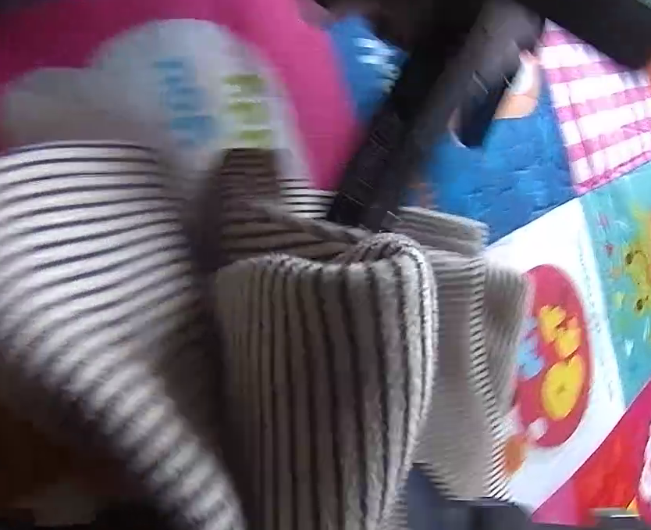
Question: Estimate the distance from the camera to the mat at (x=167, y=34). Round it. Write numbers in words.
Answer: twenty-four centimetres

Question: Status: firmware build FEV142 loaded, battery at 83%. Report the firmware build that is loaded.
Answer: FEV142

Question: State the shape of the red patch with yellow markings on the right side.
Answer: oval

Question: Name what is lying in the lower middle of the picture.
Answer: striped fabric

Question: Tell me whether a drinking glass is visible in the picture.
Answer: No, there is no drinking glass in view.

